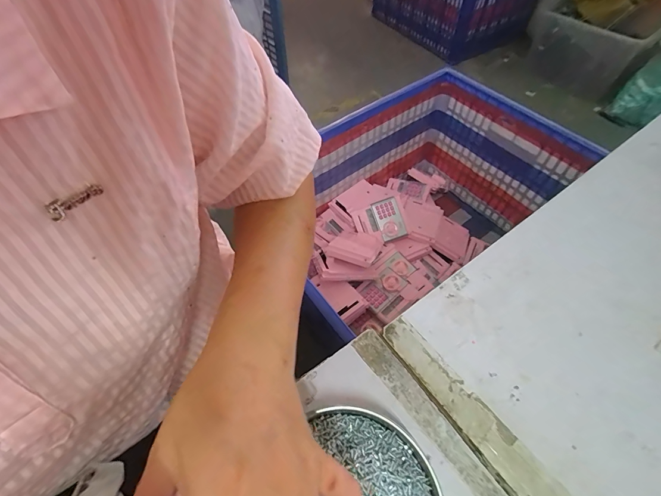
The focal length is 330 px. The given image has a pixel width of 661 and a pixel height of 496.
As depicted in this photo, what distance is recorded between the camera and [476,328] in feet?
1.045

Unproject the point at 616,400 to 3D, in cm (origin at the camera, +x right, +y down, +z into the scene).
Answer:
(24.1, 12.9, 28.2)

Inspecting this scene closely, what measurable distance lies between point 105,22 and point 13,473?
25.5 cm

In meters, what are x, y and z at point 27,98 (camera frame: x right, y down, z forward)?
(-0.130, -0.064, 0.144)

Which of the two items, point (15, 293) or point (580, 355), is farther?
point (580, 355)

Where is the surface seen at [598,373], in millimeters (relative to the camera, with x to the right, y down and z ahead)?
(235, 110, 293)

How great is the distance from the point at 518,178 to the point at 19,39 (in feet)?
3.804

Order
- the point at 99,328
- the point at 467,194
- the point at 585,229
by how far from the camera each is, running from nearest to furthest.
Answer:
the point at 99,328 < the point at 585,229 < the point at 467,194

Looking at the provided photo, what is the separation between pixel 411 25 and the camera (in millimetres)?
2008

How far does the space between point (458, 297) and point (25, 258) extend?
33.5 cm

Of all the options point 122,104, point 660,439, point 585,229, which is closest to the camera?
point 122,104

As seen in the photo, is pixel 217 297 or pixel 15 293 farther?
pixel 217 297

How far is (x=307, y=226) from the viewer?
0.305 meters

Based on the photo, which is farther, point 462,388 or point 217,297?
point 217,297

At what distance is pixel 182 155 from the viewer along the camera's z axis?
0.698 feet

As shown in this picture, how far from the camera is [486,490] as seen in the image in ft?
0.840

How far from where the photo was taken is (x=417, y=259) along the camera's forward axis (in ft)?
3.442

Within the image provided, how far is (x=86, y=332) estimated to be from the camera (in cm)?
20.2

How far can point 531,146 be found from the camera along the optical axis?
0.950 metres

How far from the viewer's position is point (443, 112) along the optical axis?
3.788ft

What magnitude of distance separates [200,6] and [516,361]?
36.0 cm

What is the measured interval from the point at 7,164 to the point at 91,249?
5.8 centimetres

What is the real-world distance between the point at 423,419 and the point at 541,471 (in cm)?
9.1
